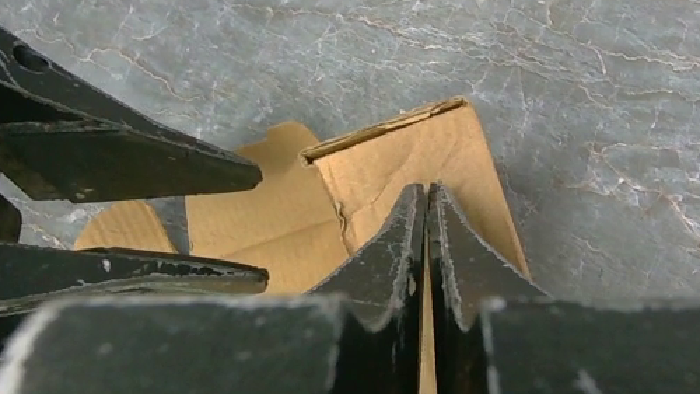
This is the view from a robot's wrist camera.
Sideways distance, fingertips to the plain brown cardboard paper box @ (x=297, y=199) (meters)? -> Something like 0.057 meters left.
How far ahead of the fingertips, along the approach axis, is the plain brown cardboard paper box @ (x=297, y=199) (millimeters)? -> Around 51 millimeters to go.
